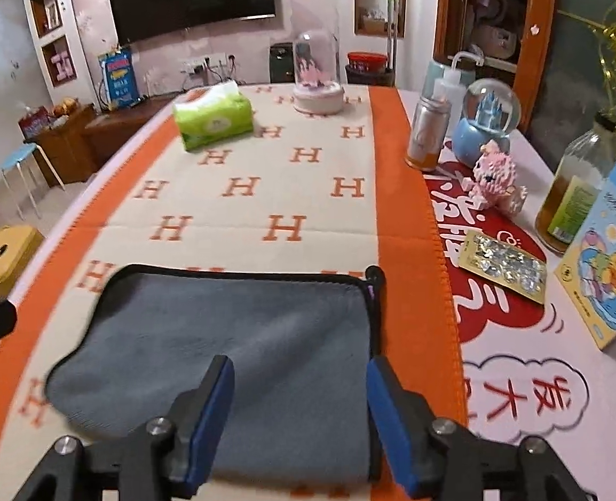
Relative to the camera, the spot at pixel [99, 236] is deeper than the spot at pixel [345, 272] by 58 mm.
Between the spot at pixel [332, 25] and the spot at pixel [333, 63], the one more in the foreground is the spot at pixel [333, 63].
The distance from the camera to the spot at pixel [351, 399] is 228 mm.
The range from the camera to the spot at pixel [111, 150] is 1926 mm.
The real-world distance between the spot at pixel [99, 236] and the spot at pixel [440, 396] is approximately 460 mm.
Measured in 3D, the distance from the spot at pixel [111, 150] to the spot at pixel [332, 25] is 1673 mm.
